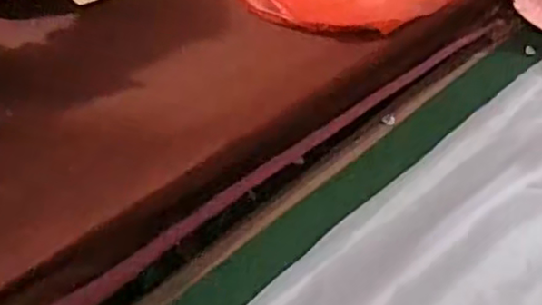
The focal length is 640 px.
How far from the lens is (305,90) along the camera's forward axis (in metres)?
0.502

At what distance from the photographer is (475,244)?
49.5cm

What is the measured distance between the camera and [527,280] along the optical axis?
486 mm

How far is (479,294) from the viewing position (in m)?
0.470

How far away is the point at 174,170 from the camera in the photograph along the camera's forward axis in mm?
460

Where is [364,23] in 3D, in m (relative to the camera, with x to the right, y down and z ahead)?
(0.073, -0.099, 0.484)

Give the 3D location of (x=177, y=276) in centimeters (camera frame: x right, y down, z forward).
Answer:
(-6.8, 9.3, 50.1)

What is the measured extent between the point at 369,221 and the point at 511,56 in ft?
1.054

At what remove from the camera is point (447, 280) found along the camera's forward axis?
475 millimetres

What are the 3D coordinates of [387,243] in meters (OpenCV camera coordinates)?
(0.091, 0.070, 0.491)

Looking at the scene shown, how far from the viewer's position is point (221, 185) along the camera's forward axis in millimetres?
465

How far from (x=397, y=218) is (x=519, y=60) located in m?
0.309

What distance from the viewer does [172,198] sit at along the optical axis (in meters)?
0.444

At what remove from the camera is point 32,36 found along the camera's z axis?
0.528m
